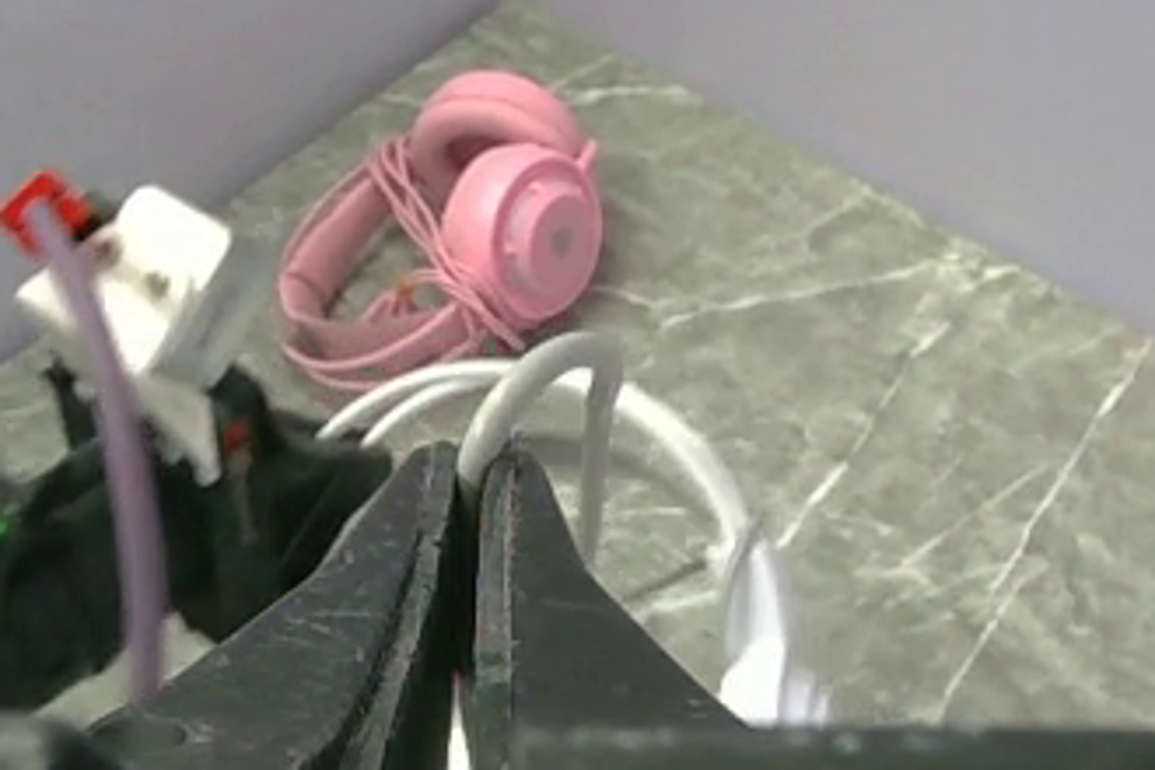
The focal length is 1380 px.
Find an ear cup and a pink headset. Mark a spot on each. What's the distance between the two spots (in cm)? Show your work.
Ear cup: pixel (523, 225), depth ≈ 77.0 cm
Pink headset: pixel (491, 155), depth ≈ 78.7 cm
Gap in the image plane ≈ 4.5 cm
Depth gap = 78.7 - 77.0 = 1.7 cm
Total distance = √(gap in the image plane² + depth gap²) = √(4.5² + 1.7²) = 4.8 cm
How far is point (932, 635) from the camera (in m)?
0.658
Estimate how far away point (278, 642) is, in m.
0.092
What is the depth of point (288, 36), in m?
0.955
